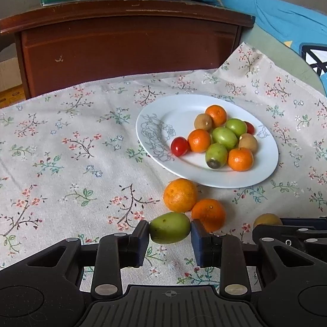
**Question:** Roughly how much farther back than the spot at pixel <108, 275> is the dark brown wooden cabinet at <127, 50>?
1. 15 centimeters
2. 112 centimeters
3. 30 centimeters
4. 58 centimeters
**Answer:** 3

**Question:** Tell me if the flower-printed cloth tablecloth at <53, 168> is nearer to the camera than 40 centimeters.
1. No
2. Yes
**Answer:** 2

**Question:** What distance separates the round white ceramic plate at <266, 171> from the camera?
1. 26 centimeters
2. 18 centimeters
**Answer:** 1

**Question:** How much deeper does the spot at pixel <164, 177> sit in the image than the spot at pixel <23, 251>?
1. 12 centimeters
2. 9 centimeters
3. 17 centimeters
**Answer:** 2

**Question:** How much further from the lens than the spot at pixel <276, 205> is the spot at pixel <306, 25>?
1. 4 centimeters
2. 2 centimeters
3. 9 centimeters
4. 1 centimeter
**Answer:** 1

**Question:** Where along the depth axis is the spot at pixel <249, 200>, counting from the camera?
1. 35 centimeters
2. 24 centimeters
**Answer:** 2

